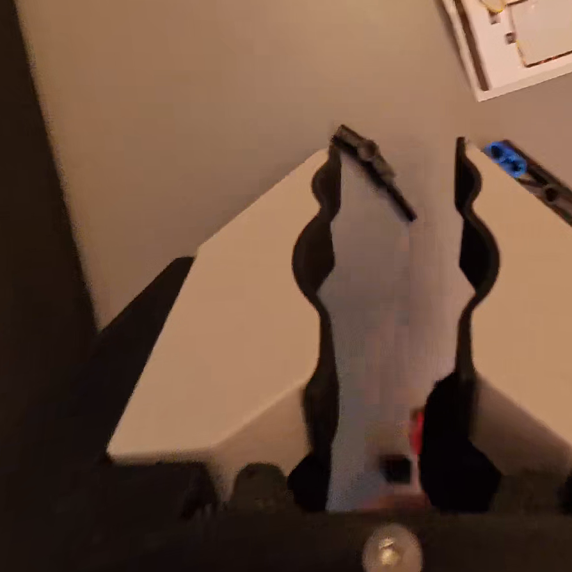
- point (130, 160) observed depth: 17.1 centimeters
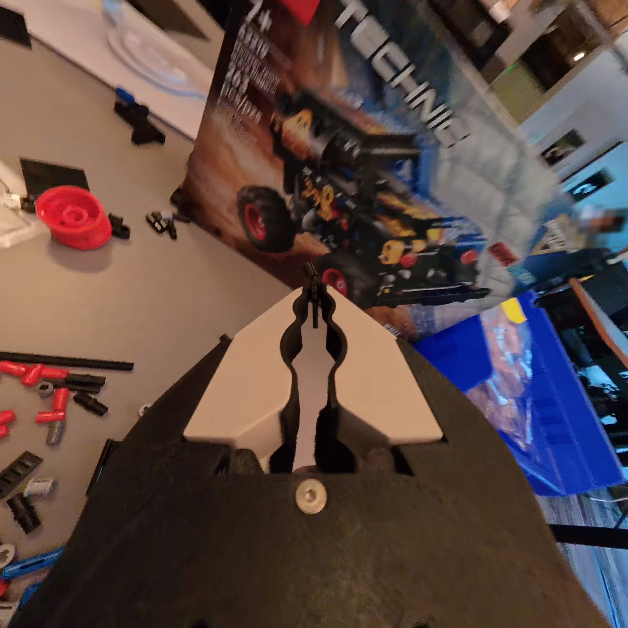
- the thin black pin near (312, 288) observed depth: 13.5 centimeters
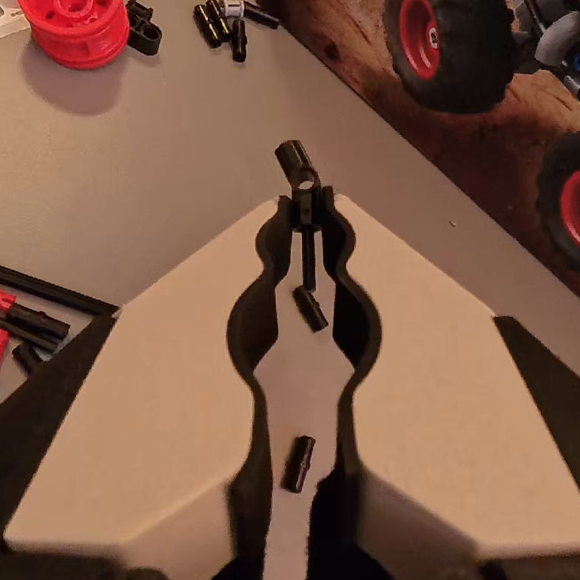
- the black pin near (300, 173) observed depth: 14.1 centimeters
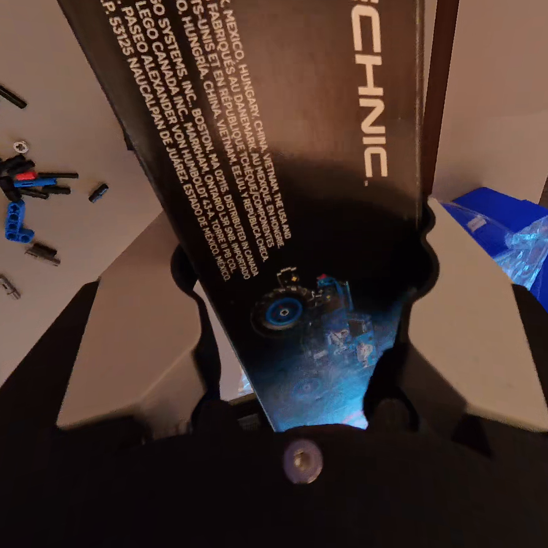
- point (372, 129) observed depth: 8.0 centimeters
